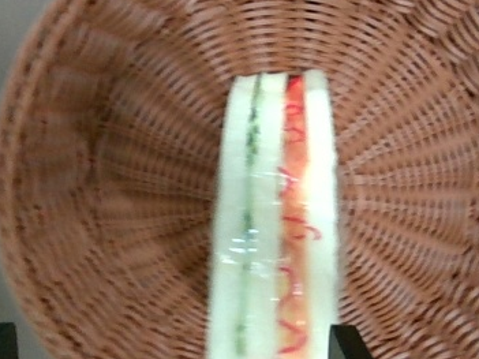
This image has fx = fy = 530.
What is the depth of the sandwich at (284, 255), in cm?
21.9
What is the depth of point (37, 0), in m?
0.29
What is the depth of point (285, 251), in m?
0.21
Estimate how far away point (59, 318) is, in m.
0.28
